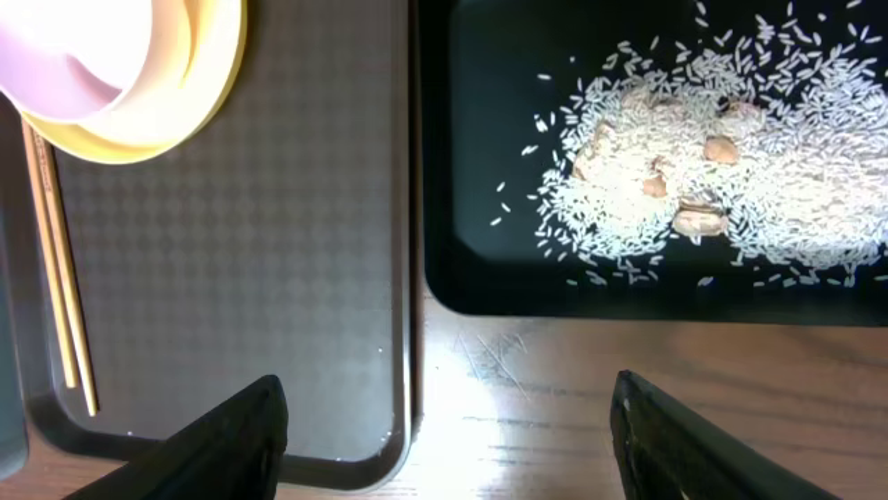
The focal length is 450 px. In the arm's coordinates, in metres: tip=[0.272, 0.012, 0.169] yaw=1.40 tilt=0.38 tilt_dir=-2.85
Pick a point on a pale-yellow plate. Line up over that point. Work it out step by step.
Pale-yellow plate: at (189, 109)
Going straight down, the gripper lands at: (493, 279)
Gap right in the image ~ -0.196 m
Gap up in the image ~ 0.105 m
Image right, in the arm's axes = (cos(yaw), sin(yaw)) = (cos(1.40), sin(1.40)) = (0.170, 0.985)
Image up, in the arm's axes = (-sin(yaw), cos(yaw)) = (-0.985, 0.170)
Move = gap right * image right + gap up * image up = -0.196 * (0.170, 0.985) + 0.105 * (-0.985, 0.170) = (-0.137, -0.175) m
Goal = tip + move = (0.272, 0.012) + (-0.137, -0.175) = (0.135, -0.163) m
Length of the move = sqrt((-0.137)**2 + (-0.175)**2) = 0.222 m
Already lined up (within 0.02 m)? 0.222 >= 0.02, so no
